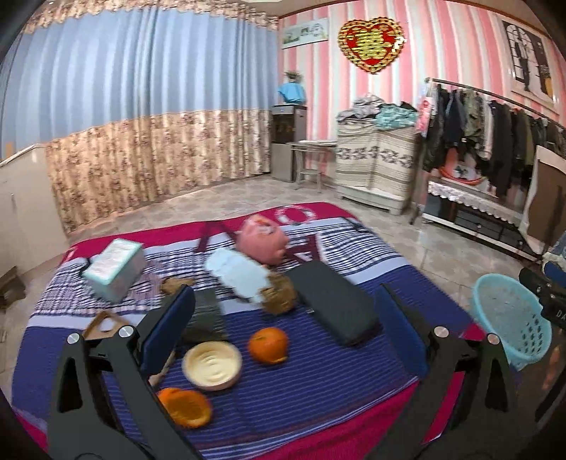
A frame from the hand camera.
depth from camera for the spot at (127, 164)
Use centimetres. 172.9 centimetres
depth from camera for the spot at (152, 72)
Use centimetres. 151.6 centimetres
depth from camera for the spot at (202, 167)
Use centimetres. 244.2 centimetres
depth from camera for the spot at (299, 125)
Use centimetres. 259.6 centimetres
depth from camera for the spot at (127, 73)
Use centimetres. 133.5 centimetres
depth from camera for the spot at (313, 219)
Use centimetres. 48.7 centimetres
